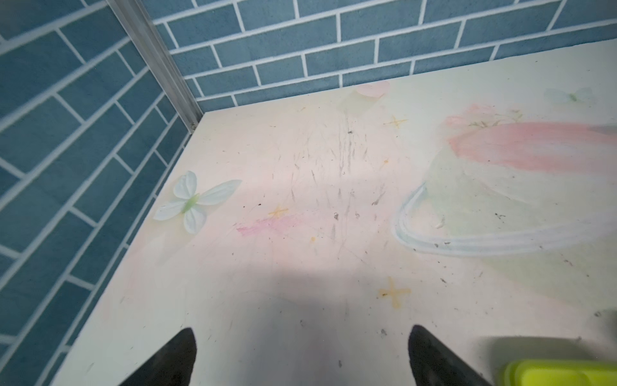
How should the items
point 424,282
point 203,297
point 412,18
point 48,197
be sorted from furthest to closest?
point 412,18 → point 48,197 → point 203,297 → point 424,282

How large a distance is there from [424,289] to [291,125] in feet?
0.899

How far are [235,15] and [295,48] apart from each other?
0.104 m

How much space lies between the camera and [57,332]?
23.0 centimetres

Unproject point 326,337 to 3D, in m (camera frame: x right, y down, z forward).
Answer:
(0.019, 0.092, 0.162)

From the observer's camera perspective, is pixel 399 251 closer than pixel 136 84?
Yes

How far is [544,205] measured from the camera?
0.188 metres

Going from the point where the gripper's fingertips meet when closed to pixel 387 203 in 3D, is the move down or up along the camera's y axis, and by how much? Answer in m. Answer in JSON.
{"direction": "up", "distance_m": 0.053}

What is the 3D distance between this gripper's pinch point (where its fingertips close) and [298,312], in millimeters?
87

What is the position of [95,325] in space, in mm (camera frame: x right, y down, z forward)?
(-201, 107, 210)

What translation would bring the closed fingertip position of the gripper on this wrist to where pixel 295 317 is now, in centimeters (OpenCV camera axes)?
(-0.5, 3.3, 7.9)

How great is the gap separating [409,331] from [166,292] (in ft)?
0.717

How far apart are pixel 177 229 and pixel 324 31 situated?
1.184 ft

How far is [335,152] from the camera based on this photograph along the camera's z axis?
282mm

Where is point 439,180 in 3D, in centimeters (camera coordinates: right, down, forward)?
(14.4, -2.5, 22.4)

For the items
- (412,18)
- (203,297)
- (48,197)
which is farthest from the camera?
(412,18)

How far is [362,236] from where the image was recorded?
0.204m

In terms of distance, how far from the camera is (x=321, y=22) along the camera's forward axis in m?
0.345

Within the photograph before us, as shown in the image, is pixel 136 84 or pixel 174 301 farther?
pixel 136 84

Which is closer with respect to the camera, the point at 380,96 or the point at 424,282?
the point at 424,282

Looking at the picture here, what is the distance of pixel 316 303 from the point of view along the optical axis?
178 mm

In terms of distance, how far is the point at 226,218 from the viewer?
254 millimetres

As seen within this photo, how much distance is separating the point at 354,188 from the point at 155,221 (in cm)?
25.3

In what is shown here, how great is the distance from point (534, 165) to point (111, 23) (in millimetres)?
563

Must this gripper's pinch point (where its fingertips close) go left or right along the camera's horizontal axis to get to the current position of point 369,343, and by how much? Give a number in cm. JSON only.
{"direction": "right", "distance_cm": 4.8}

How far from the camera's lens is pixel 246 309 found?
18.6 centimetres

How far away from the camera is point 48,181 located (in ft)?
0.786
